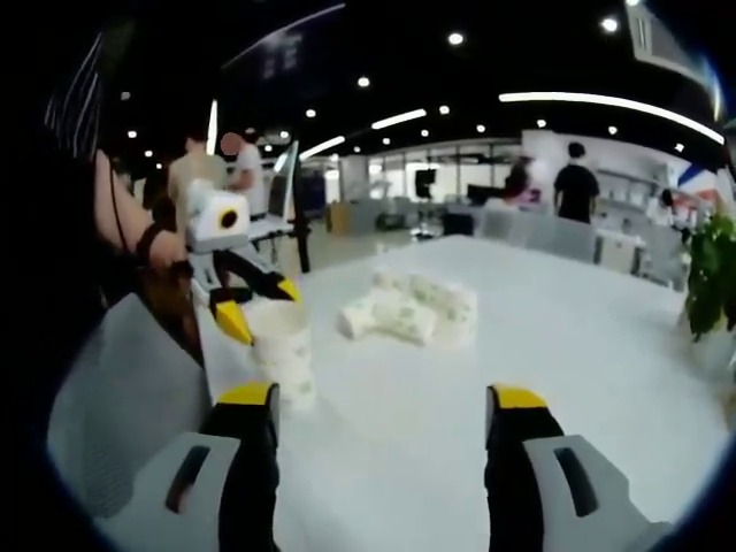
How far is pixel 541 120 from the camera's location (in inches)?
121.02

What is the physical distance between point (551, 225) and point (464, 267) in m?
0.584

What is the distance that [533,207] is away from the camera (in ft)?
7.868

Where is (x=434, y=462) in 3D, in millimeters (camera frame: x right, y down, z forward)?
(51, 174, 179)

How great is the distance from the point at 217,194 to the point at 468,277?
61.1 cm

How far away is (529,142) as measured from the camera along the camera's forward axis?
359.8cm

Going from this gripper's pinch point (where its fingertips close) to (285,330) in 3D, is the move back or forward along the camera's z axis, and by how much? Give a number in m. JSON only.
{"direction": "forward", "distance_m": 0.088}

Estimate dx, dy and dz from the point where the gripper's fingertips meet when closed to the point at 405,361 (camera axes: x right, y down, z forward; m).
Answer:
(0.025, 0.062, 0.206)

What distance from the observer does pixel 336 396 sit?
0.272m

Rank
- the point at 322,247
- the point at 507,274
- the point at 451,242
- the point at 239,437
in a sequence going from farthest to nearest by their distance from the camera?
the point at 322,247
the point at 451,242
the point at 507,274
the point at 239,437

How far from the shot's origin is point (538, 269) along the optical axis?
0.690 meters

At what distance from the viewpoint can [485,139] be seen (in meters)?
4.305

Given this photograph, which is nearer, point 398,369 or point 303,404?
point 303,404

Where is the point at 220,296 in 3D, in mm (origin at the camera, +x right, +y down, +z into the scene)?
(-157, 16, 202)

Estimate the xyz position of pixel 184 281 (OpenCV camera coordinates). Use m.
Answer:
(-0.231, 0.002, 0.219)

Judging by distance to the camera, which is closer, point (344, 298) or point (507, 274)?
point (344, 298)

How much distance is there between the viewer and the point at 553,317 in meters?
0.406

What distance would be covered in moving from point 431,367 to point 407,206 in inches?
210.10

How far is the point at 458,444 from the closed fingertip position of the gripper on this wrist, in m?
0.148

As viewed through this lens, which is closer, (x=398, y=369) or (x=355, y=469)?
(x=355, y=469)

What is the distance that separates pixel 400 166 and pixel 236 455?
5.817m

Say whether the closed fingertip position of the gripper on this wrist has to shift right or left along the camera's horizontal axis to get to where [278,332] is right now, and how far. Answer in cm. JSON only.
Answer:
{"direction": "left", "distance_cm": 10.6}

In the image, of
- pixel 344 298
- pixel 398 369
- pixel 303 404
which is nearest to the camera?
pixel 303 404

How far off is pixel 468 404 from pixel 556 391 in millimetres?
128

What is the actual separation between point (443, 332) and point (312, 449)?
0.879ft

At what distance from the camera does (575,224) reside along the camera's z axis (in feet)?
2.628

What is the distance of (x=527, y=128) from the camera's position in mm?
3519
